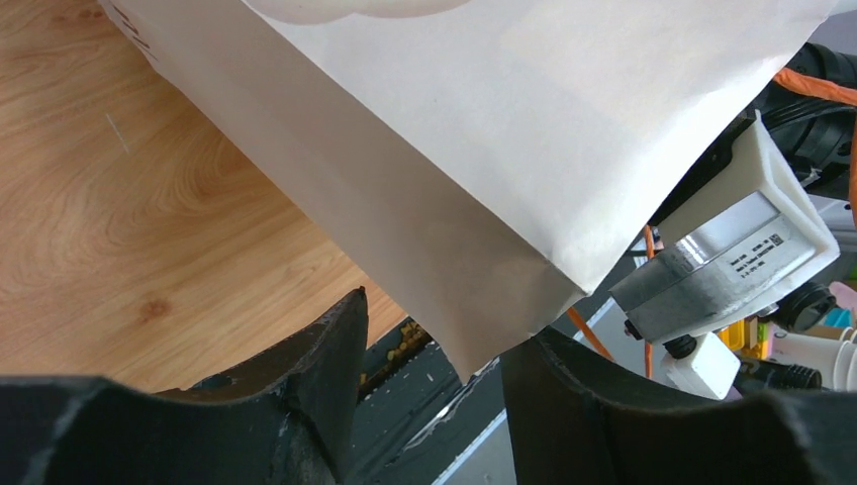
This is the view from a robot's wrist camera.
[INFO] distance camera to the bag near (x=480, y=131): 9 centimetres
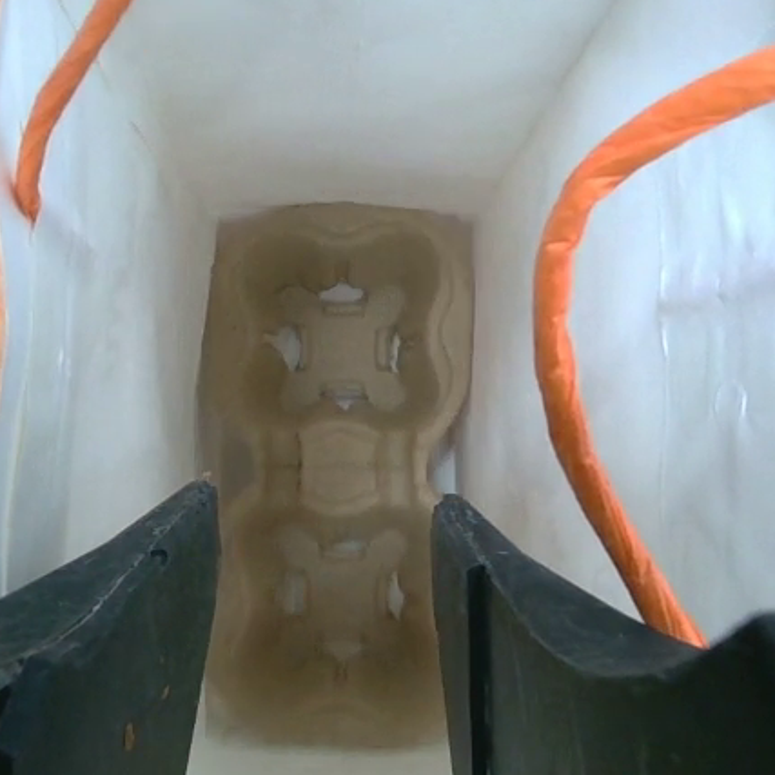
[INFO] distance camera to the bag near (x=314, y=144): 24 centimetres
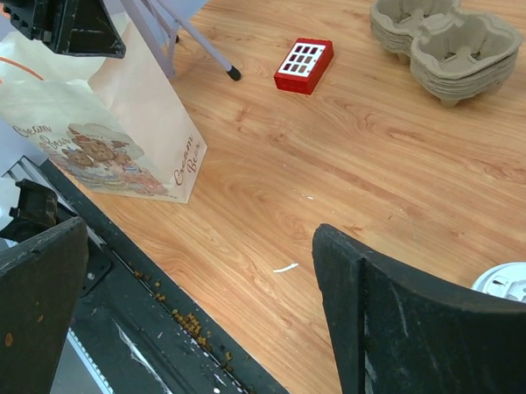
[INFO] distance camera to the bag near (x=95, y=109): 43 centimetres
